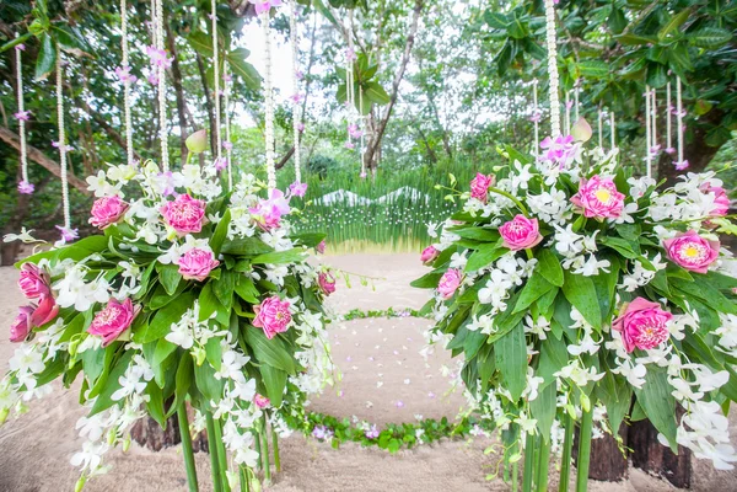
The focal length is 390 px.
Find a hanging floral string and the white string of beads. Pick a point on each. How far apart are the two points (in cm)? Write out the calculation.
Hanging floral string: pixel (62, 159), depth: about 99.6 cm
White string of beads: pixel (269, 102), depth: about 72.7 cm
Offset across the image: about 59.6 cm
Depth offset = 99.6 - 72.7 = 26.9 cm
Straight-line distance = sqrt(offset across the image^2 + depth offset^2) = sqrt(59.6^2 + 26.9^2) = 65.4 cm
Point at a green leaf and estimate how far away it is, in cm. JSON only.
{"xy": [659, 404], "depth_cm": 57.1}
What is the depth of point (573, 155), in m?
0.653
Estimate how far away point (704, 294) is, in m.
0.571
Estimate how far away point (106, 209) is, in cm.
62.7
